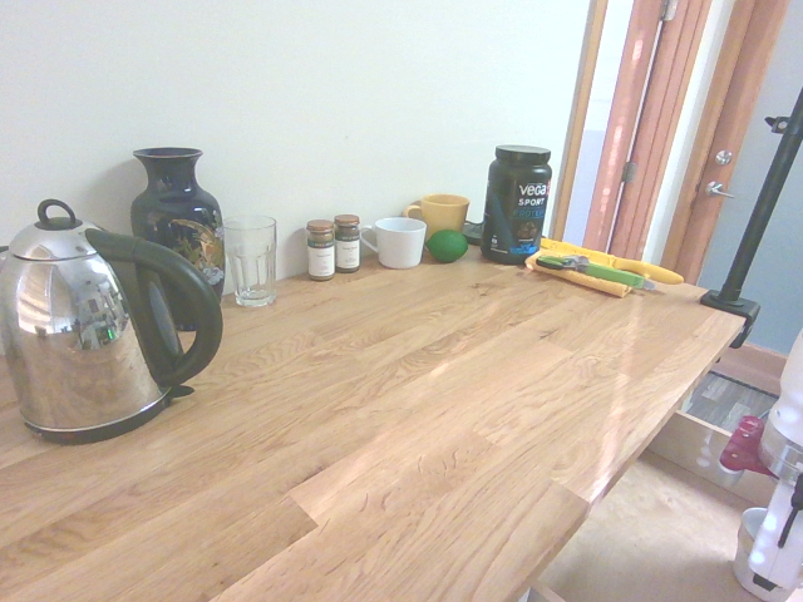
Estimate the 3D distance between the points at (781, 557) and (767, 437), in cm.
11.0
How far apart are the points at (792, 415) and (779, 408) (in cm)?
1.9
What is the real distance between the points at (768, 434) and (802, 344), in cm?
10.5
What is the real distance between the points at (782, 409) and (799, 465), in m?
0.052
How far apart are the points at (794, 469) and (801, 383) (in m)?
0.088
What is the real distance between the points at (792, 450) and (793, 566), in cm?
10.1
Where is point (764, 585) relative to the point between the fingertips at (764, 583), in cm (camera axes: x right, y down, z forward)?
-0.6, -0.4, -0.8
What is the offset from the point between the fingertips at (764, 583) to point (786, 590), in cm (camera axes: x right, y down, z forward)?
-6.8, -6.2, -11.6
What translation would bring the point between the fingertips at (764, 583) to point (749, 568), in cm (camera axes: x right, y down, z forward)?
-8.7, -7.1, -9.7
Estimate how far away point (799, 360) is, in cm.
44.1
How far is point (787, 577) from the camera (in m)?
0.441
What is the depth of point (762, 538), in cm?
45.0
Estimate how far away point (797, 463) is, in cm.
45.6
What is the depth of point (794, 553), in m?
0.433
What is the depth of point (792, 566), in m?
0.436
